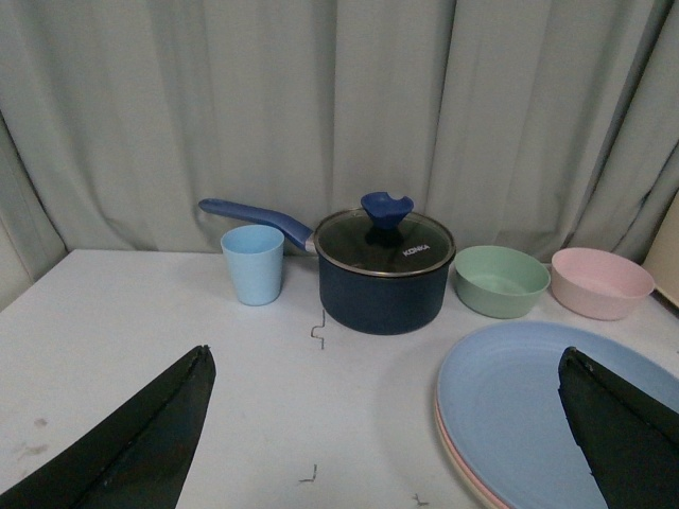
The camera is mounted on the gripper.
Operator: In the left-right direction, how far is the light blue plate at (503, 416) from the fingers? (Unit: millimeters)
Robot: right 143
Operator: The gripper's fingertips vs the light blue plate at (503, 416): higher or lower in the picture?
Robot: higher
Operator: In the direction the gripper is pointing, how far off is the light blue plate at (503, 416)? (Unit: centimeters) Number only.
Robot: 18.8
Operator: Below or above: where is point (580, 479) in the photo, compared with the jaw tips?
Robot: below
